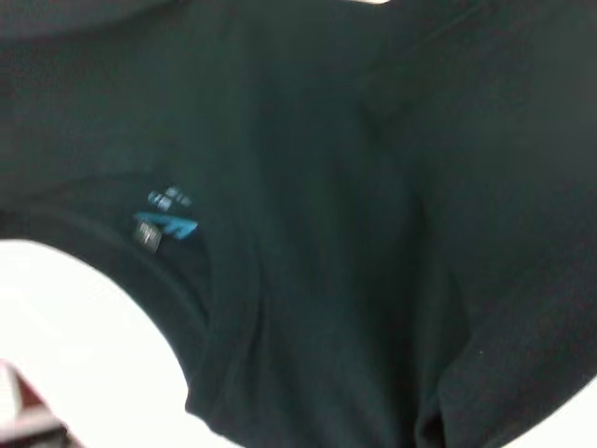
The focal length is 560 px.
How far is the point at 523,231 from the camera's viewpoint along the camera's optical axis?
0.223m

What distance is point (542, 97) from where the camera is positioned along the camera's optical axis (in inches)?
8.77

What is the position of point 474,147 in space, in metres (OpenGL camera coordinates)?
(0.070, 0.032, -0.236)

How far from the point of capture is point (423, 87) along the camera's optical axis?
251 mm

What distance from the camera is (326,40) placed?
271 mm

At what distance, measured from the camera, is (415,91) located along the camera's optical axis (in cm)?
25.3

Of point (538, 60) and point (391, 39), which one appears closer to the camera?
point (538, 60)

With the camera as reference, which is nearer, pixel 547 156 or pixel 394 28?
pixel 547 156

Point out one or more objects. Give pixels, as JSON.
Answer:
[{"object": "small neck label", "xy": [167, 225]}]

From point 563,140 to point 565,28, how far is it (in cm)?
4.4

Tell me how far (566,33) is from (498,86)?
31mm

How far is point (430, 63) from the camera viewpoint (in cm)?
25.0

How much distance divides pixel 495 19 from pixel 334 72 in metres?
0.074

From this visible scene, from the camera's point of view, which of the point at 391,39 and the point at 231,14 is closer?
the point at 391,39

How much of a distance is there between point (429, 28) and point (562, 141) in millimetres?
76

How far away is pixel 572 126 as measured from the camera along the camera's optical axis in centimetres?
21.7

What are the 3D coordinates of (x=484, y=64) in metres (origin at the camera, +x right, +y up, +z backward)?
(0.074, 0.066, -0.236)

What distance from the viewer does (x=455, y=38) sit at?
0.798 feet
